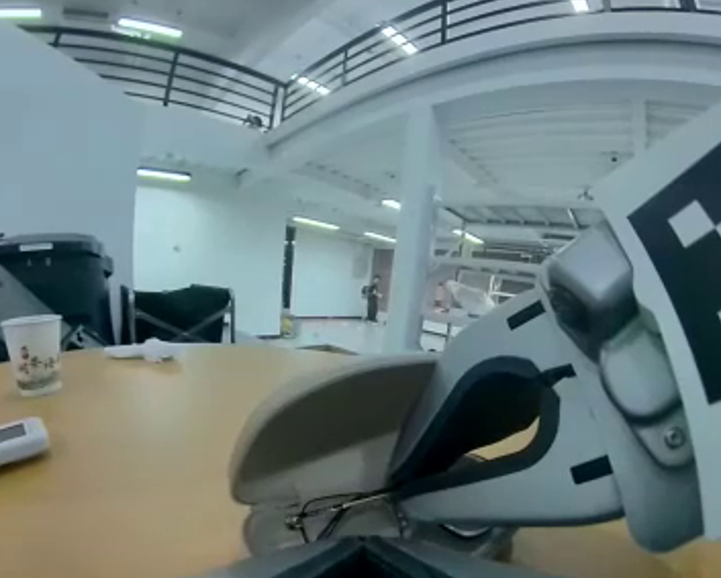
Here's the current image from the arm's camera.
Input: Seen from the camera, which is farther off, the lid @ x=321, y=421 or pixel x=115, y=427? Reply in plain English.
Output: pixel x=115, y=427
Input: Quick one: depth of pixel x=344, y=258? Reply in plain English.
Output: About 553.1cm from the camera.
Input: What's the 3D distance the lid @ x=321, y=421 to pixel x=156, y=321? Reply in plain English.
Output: Roughly 143.6cm.
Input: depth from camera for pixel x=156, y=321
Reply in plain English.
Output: Maybe 124.4cm.
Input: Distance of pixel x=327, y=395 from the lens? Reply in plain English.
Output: Its depth is about 12.0cm.
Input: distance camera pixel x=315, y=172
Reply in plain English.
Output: Maybe 441.6cm.
